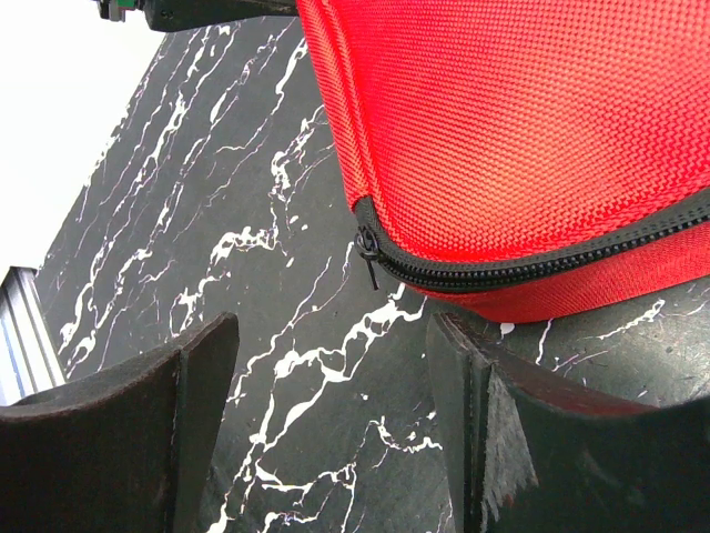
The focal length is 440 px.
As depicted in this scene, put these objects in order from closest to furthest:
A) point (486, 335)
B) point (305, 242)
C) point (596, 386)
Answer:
point (596, 386) < point (486, 335) < point (305, 242)

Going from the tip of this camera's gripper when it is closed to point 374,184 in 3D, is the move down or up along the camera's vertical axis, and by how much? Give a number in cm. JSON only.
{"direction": "up", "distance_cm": 4.5}

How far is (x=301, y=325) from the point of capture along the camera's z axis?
0.861 ft

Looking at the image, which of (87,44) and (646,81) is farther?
(87,44)

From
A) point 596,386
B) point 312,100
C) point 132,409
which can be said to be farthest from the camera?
point 312,100

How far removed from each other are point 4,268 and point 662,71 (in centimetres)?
62.7

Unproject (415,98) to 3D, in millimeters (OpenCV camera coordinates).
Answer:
(19, -54, 136)

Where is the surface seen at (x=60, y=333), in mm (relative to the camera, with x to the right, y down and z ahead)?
(-291, 62, 426)

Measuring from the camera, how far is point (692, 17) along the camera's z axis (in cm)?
9.3

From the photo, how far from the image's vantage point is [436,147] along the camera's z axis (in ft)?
0.421

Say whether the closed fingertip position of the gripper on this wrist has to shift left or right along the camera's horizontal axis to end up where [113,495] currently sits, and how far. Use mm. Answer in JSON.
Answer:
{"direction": "left", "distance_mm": 31}

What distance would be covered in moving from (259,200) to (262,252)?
40 mm

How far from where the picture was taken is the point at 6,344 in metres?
0.492

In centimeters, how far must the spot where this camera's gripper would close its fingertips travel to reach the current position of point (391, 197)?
4.6

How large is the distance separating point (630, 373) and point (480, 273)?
0.335 ft

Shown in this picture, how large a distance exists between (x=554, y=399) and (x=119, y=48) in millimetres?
523

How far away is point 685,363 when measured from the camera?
0.160m

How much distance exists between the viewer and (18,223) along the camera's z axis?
481mm

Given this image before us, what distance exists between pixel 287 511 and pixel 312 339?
0.095 m

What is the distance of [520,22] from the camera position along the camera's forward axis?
0.378 ft

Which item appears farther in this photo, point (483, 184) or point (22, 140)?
point (22, 140)

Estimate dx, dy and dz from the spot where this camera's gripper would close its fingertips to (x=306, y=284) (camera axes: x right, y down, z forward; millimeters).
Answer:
(-22, -8, 118)

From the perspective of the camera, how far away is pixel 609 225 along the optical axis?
0.314 feet

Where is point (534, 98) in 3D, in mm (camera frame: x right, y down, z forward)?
(46, -44, 111)

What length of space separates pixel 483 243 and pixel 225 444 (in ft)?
0.755

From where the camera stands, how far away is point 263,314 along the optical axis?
28.1cm
